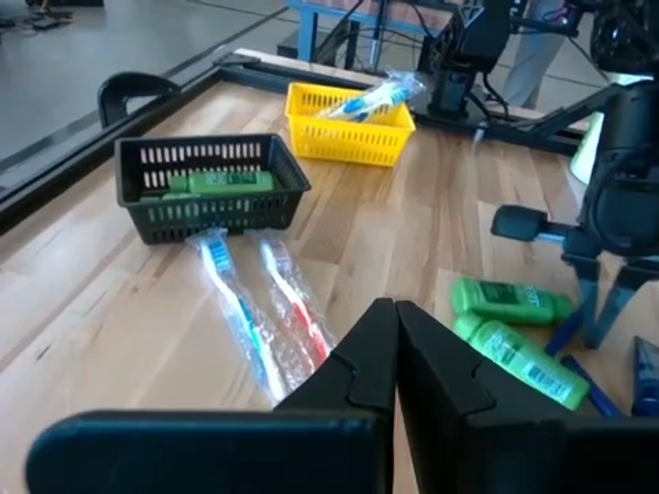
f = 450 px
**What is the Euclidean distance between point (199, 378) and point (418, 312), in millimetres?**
237 millimetres

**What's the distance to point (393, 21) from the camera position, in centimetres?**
159.2 centimetres

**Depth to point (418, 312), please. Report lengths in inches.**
3.8 inches

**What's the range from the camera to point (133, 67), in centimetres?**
305.4 centimetres

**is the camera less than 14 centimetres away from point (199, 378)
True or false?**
false

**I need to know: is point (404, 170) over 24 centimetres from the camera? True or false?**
true

